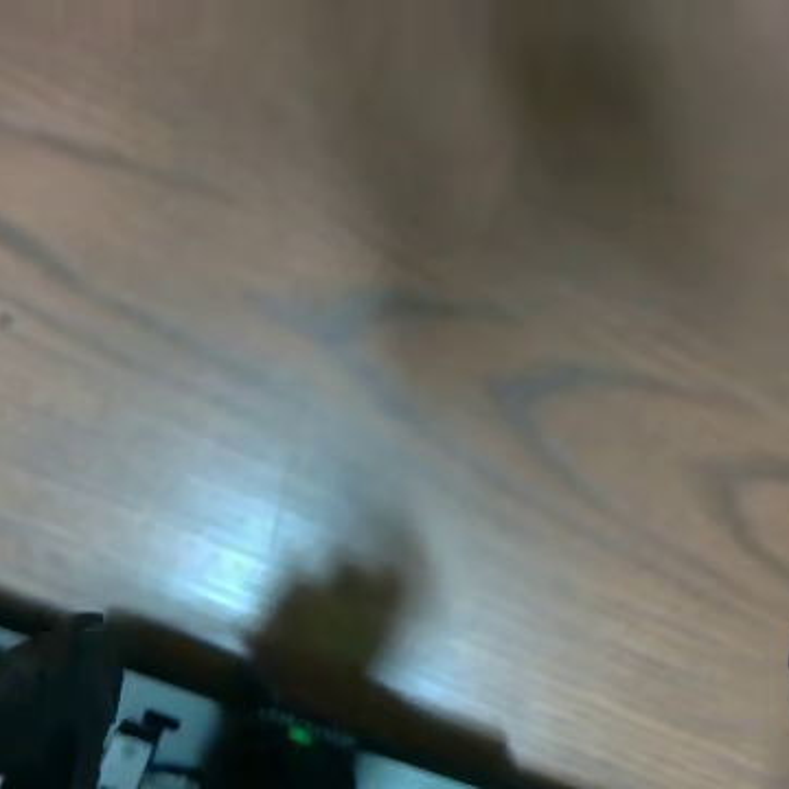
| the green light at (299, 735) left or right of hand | left |
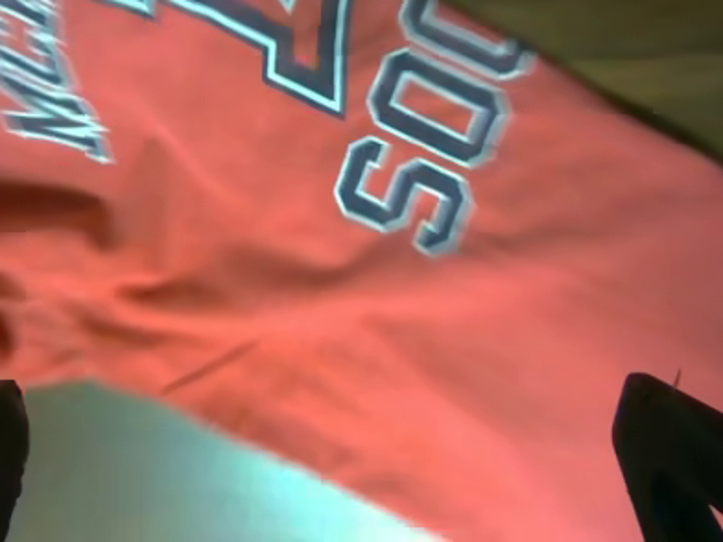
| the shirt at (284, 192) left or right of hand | left |
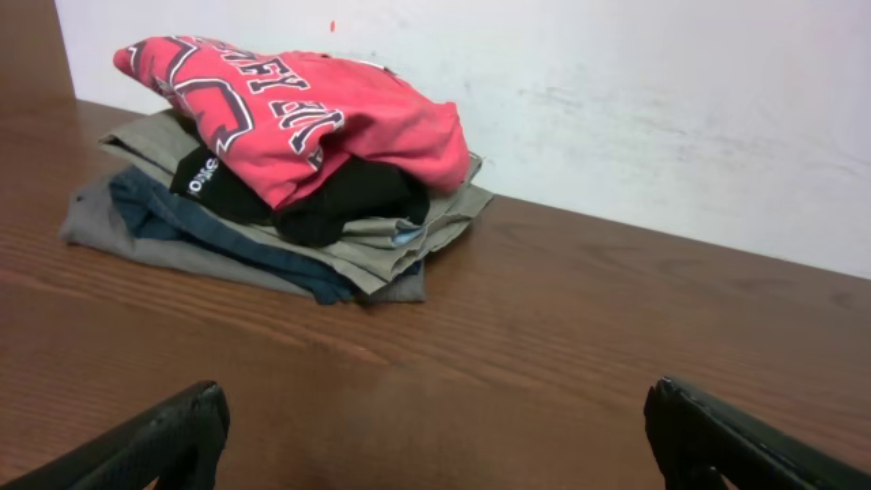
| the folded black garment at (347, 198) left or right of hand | left |
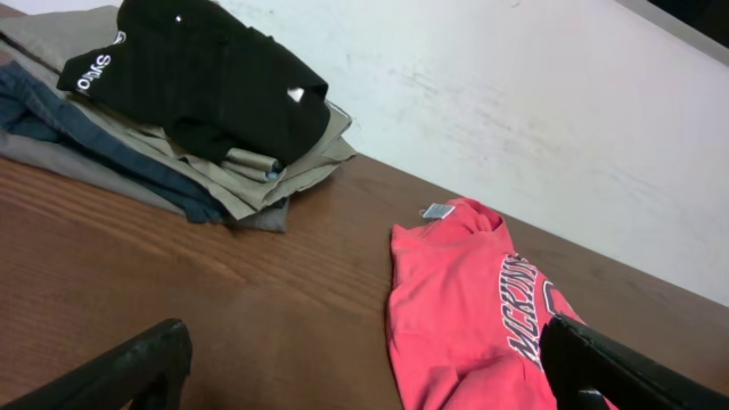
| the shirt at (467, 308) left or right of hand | right |
